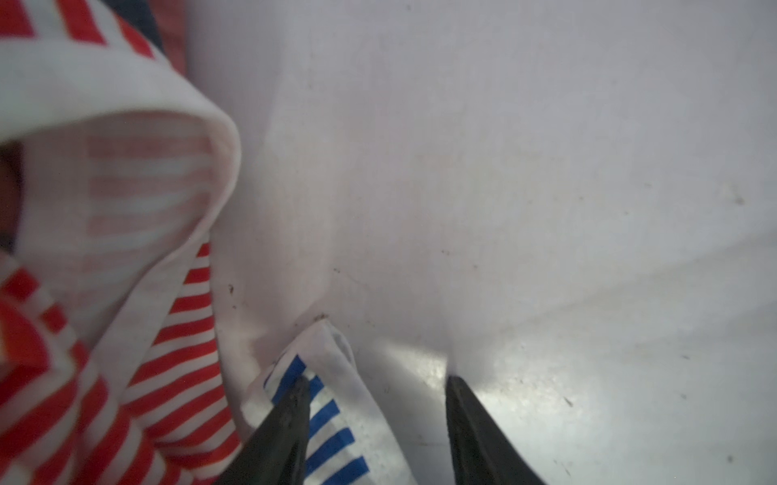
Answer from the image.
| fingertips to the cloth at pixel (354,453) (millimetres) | 19 |
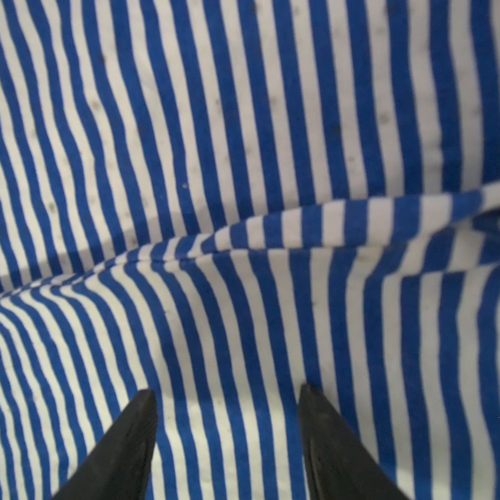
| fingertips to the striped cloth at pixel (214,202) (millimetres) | 63 |
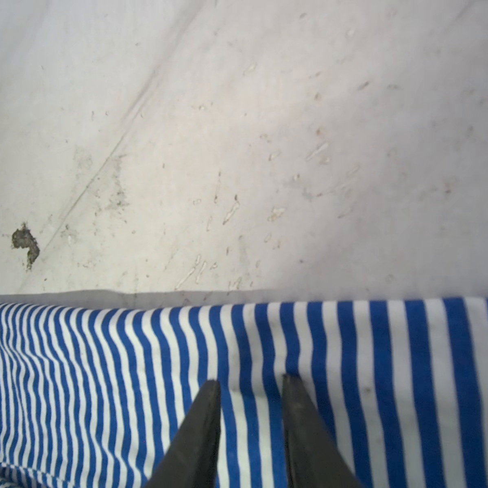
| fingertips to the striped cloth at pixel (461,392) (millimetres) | 63 |
